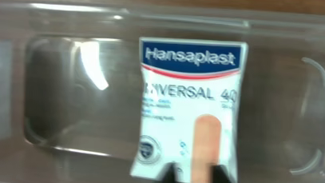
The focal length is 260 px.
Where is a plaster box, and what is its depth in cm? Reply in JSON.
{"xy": [190, 109], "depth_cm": 18.8}
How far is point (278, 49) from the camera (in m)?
0.223
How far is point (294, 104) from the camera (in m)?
0.223
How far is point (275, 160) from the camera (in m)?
0.228
